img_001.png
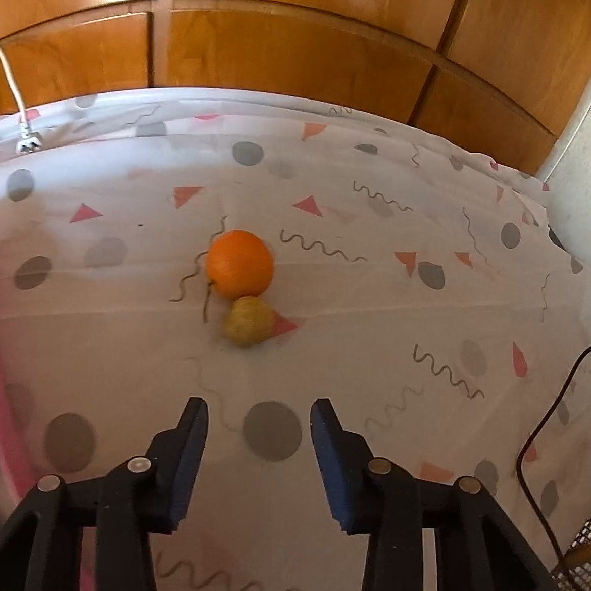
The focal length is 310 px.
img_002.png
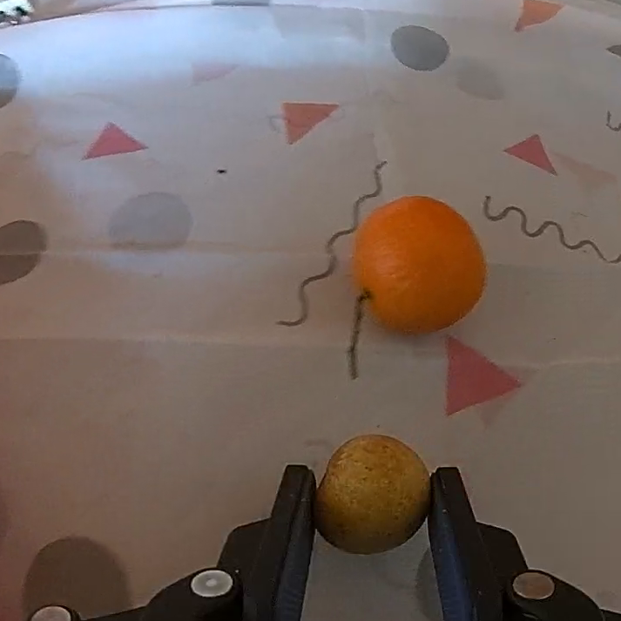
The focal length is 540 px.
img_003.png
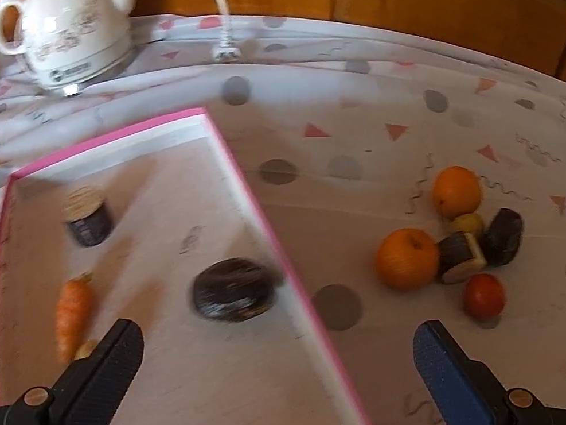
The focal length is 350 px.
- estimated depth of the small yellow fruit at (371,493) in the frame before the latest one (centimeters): 10.7
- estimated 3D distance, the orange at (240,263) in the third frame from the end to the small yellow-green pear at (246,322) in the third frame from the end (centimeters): 3.2
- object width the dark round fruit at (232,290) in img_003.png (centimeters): 4.5
